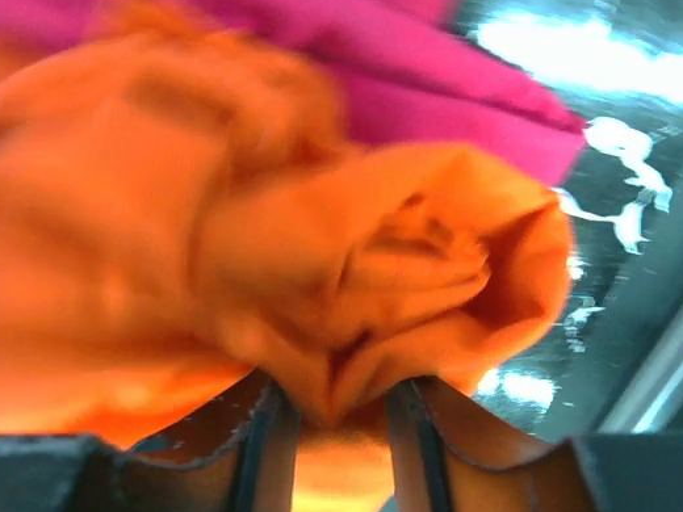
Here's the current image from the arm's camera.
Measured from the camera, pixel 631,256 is 0.198 m away.
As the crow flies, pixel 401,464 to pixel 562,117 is 0.120 m.
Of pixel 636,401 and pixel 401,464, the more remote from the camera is pixel 636,401.
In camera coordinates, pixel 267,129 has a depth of 0.122 m.
